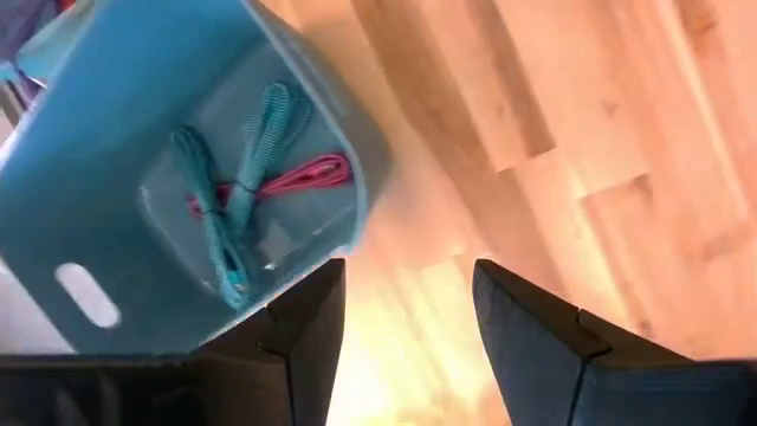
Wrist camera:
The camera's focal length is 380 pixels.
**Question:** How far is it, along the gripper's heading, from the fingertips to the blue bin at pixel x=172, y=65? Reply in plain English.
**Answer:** In the pointing direction, the distance still to close between the jaws and the blue bin at pixel x=172, y=65 is 19.4 cm.

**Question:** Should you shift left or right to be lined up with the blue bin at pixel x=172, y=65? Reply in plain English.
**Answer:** The lateral correction needed for the blue bin at pixel x=172, y=65 is to the left.

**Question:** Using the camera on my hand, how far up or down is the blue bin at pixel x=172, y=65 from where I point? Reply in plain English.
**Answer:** In the gripper frame, the vertical correction needed to align with the blue bin at pixel x=172, y=65 is 6.4 cm up.

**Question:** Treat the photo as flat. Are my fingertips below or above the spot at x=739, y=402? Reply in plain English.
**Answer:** In the photo, the fingertips are above the spot at x=739, y=402.

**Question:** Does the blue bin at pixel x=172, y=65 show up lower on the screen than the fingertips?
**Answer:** No.

